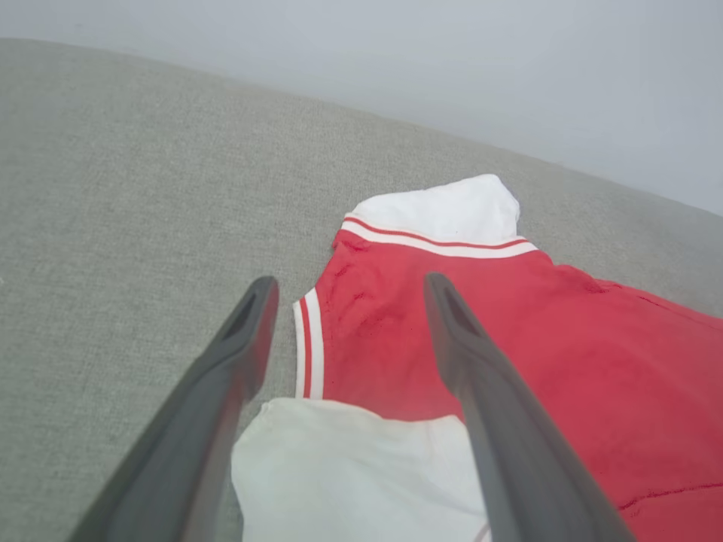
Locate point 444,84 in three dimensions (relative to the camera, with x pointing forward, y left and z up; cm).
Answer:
(53.6, -12.4, 27.9)

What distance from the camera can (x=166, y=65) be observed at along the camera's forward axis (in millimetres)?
361

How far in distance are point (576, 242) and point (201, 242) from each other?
1.072 ft

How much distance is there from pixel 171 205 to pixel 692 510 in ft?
1.285

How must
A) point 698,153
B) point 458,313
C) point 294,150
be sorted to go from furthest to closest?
point 698,153, point 294,150, point 458,313

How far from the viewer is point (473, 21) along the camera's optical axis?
18.32 inches

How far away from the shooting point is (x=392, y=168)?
340mm

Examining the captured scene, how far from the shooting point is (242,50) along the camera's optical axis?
19.53 inches

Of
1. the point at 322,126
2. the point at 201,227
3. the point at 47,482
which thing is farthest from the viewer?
the point at 322,126

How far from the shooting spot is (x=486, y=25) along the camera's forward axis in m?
0.468

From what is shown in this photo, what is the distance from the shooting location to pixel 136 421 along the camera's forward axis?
0.581ft

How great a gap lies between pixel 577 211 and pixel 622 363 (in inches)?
7.07

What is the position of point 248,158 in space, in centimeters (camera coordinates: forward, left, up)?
(29.8, 9.2, 9.2)

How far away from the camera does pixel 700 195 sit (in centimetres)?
71.2

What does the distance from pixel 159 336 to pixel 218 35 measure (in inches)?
18.01

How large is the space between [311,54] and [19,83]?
1.095 ft

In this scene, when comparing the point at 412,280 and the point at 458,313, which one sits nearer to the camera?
the point at 458,313

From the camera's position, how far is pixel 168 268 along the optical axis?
224 millimetres

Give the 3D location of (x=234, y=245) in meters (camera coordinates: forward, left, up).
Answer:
(0.245, 0.084, 0.018)

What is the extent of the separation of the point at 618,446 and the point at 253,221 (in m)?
0.284

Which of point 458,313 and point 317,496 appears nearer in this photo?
point 458,313

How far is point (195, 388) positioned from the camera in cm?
6.9

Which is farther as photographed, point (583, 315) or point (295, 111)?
point (295, 111)
